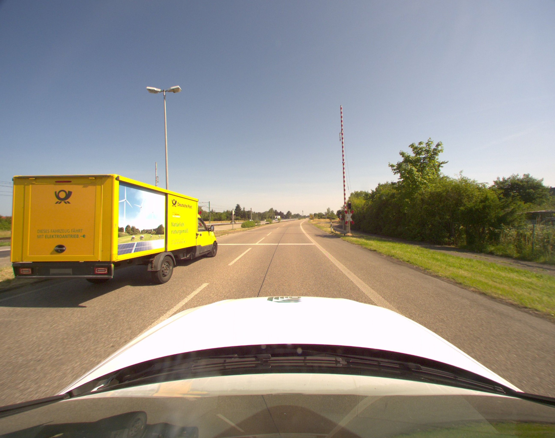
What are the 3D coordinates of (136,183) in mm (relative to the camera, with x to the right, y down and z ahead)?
(-2789, -657, 3992)

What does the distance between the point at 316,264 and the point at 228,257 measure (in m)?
3.58

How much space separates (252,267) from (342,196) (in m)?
14.8

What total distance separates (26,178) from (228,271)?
4.35m

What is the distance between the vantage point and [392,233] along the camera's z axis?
1825cm

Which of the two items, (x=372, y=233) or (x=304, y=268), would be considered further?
(x=372, y=233)

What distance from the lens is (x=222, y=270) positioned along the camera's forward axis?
6.24 m

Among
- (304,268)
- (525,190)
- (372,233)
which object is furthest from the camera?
(525,190)

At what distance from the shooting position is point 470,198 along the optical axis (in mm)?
13305

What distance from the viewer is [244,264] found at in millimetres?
6937

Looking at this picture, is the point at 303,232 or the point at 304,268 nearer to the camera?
the point at 304,268

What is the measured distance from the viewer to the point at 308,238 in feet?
50.3

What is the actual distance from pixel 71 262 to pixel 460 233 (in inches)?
703

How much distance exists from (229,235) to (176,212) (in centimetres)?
1411

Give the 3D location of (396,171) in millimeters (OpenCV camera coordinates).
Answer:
(9128, -3668, 16521)

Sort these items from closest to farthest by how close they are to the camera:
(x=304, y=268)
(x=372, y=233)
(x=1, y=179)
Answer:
1. (x=1, y=179)
2. (x=304, y=268)
3. (x=372, y=233)

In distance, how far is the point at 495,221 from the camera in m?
10.6

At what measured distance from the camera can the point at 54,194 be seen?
2645mm

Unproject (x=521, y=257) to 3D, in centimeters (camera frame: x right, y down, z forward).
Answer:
(1024, 167, 885)

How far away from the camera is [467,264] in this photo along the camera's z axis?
7.31 m

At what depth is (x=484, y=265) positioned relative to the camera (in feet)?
23.5

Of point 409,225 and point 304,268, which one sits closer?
point 304,268

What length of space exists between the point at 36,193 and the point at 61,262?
2.94 ft
